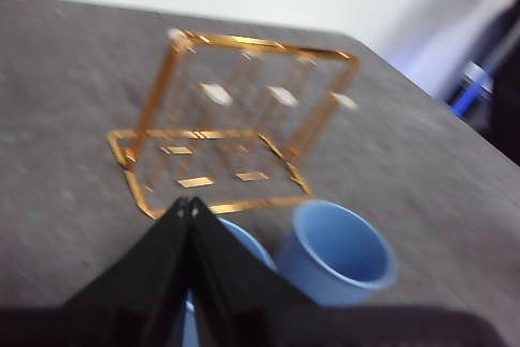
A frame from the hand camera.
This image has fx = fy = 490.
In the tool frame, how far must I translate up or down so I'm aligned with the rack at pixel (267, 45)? Down 3.5 cm
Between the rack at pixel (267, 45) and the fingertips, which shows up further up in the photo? The rack at pixel (267, 45)
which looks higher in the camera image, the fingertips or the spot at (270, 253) The fingertips
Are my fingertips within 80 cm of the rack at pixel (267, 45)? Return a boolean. True
